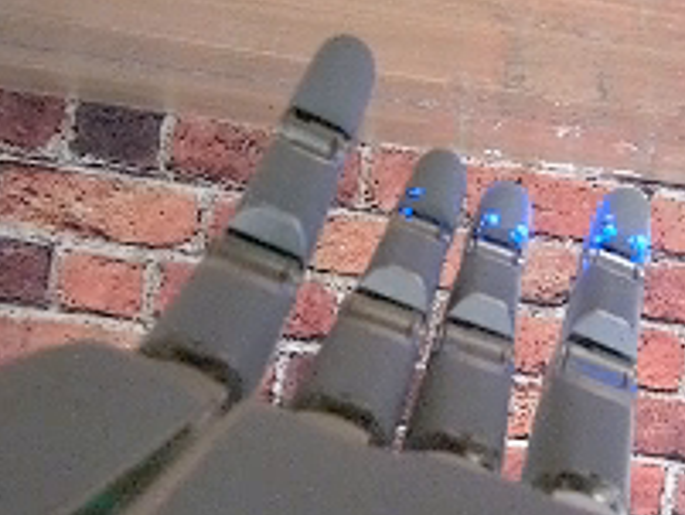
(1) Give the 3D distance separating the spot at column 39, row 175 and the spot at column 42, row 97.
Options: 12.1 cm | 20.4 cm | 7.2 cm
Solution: 7.2 cm
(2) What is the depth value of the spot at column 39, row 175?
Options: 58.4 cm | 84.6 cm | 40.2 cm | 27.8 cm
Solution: 84.6 cm
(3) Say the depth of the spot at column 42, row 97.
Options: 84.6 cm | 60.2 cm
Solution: 84.6 cm
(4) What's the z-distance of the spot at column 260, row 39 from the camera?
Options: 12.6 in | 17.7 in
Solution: 17.7 in
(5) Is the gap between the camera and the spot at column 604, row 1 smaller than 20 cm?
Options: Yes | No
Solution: No
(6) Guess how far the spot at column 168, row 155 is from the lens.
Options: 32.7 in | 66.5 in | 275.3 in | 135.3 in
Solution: 32.7 in
